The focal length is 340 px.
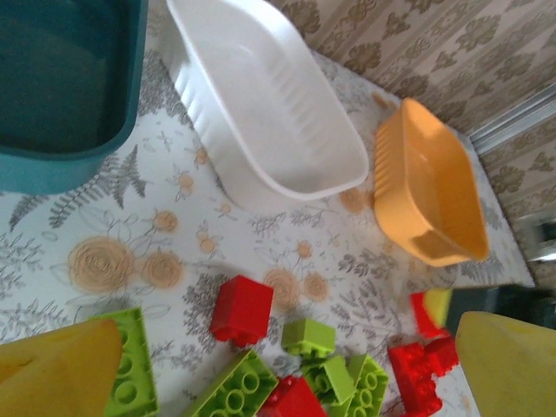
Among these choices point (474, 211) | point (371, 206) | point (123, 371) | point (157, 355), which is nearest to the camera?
point (123, 371)

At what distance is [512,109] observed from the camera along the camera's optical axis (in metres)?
0.758

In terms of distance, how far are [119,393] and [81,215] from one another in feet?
0.389

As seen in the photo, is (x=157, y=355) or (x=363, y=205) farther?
(x=363, y=205)

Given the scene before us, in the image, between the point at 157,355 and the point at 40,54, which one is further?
the point at 40,54

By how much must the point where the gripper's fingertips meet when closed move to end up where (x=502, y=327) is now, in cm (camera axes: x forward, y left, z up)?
(-1.4, -5.1, 0.6)

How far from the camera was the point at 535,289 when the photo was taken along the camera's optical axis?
261 mm

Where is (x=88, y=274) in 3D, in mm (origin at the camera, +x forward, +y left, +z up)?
(221, 127, -43)

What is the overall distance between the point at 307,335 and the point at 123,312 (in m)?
0.134

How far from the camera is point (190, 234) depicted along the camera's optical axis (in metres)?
0.276

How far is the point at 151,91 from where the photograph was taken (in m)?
0.316

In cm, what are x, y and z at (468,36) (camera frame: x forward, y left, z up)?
(57.5, -32.2, 29.6)

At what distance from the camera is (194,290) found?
0.845 feet

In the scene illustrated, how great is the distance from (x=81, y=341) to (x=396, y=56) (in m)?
0.646

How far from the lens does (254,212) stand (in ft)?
1.022

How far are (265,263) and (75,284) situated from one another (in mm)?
149

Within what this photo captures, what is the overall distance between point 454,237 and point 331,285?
0.260 metres

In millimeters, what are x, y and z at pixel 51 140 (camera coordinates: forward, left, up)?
(241, 165, 49)

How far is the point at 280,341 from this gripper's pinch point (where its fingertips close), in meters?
0.202

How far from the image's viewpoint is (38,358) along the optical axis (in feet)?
0.232

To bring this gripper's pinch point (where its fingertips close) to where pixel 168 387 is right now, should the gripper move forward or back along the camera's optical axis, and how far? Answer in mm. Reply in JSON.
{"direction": "forward", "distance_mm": 125}

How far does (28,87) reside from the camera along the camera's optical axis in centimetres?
24.7

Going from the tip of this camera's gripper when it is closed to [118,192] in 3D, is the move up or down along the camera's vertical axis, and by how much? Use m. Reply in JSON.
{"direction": "up", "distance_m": 0.047}

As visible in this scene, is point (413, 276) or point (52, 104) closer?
point (52, 104)

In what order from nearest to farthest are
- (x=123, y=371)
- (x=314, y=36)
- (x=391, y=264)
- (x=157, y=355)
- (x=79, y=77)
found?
(x=123, y=371) < (x=157, y=355) < (x=79, y=77) < (x=391, y=264) < (x=314, y=36)

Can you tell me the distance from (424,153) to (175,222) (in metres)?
0.465

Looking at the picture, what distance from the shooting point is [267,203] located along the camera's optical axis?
0.940 feet
